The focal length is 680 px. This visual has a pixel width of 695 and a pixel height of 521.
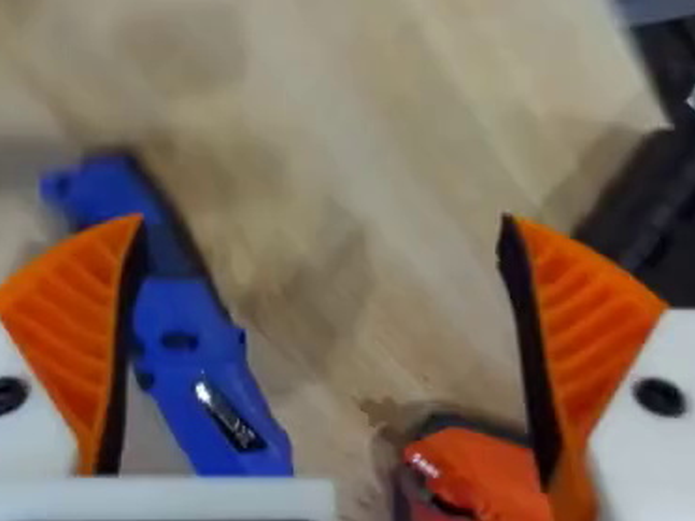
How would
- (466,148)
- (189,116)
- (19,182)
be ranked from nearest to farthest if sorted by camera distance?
(19,182) → (189,116) → (466,148)

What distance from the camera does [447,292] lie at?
428 millimetres

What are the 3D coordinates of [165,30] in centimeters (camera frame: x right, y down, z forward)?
(-8.7, -10.9, 31.6)

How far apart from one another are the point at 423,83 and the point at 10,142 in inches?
8.74

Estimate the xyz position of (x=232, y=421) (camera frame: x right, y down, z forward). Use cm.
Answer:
(-5.4, 7.5, 32.5)

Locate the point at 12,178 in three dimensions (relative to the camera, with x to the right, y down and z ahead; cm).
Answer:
(-15.0, -3.7, 29.8)

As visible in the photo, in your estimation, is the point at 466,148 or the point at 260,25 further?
the point at 466,148

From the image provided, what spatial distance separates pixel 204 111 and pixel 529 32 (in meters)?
0.216

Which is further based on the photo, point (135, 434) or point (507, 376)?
point (507, 376)

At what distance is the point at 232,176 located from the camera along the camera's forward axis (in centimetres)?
34.7

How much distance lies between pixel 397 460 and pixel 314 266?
0.137m

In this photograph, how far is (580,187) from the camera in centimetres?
46.8

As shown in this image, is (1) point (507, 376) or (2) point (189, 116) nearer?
(2) point (189, 116)

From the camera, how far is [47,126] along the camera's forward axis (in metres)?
0.300

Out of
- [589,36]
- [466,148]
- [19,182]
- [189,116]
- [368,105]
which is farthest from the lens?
[589,36]

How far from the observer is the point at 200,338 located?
0.314 meters

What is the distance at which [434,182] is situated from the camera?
409 mm

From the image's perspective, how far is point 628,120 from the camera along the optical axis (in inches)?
18.89

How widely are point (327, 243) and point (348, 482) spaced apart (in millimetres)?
145

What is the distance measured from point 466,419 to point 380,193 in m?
0.157

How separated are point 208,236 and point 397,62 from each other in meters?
0.145

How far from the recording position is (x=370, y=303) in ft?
1.318

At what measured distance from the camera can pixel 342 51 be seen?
363 millimetres
